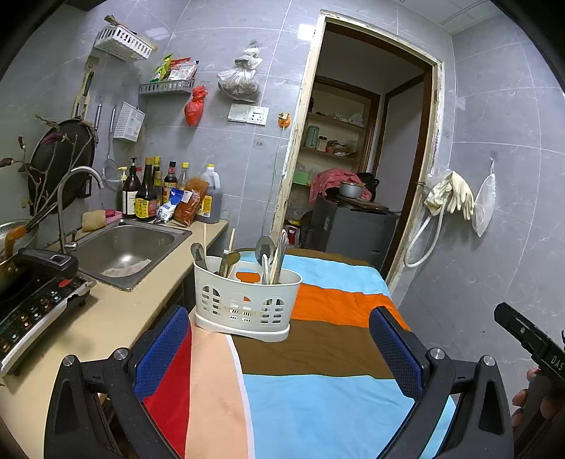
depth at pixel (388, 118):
1.637 meters
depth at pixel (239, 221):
1.003 meters
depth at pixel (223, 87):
0.697 meters
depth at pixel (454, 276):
0.758 meters
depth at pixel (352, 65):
1.586 meters
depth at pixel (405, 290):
1.122 meters
